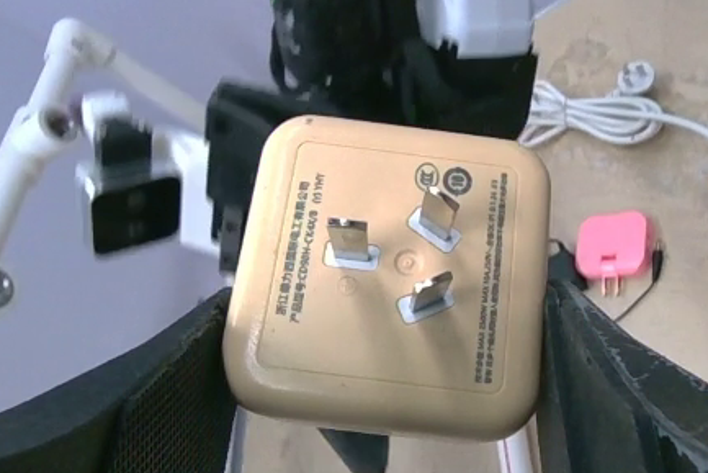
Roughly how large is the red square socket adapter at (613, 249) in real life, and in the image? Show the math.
Real span ~ 6.9 cm
Opposite edges: (610, 214), (617, 293)
Apparent span = sqrt((617 - 610)**2 + (293 - 214)**2) = 79 px
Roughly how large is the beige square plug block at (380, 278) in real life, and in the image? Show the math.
Real span ~ 5.5 cm
Opposite edges: (239, 261), (544, 299)
Apparent span = sqrt((544 - 239)**2 + (299 - 261)**2) = 307 px
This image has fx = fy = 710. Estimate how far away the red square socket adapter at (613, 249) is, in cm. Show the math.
Depth = focal length * real span / apparent span = 710 * 6.9 / 79 = 62.0 cm
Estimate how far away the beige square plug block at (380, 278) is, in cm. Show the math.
Depth = focal length * real span / apparent span = 710 * 5.5 / 307 = 12.7 cm
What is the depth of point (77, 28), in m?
0.62
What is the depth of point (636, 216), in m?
0.61
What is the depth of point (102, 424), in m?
0.08
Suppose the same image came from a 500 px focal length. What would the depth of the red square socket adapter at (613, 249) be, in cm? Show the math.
Depth = focal length * real span / apparent span = 500 * 6.9 / 79 = 43.7 cm
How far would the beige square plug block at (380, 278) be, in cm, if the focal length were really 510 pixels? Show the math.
Depth = focal length * real span / apparent span = 510 * 5.5 / 307 = 9.1 cm
